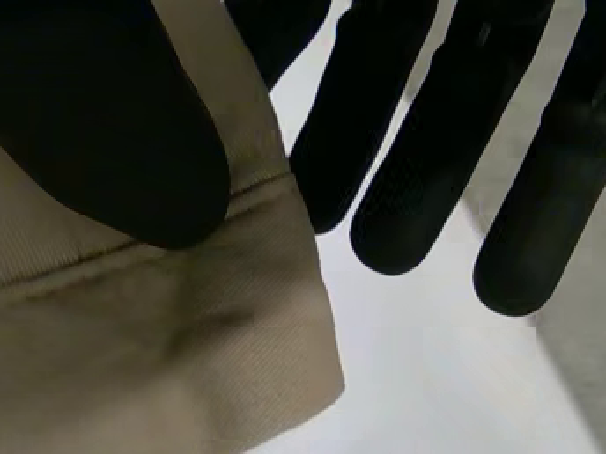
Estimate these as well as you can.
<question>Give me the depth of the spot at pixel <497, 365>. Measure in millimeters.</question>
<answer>roughly 480 mm</answer>
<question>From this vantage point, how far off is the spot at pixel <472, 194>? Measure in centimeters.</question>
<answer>roughly 60.0 cm</answer>
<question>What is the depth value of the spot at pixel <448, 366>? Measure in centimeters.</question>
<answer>roughly 41.3 cm</answer>
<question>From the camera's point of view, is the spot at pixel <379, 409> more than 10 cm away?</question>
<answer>yes</answer>
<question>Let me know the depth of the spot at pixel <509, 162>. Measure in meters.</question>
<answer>roughly 0.585 m</answer>
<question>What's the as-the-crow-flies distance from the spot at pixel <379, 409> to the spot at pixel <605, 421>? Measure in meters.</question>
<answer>roughly 0.331 m</answer>
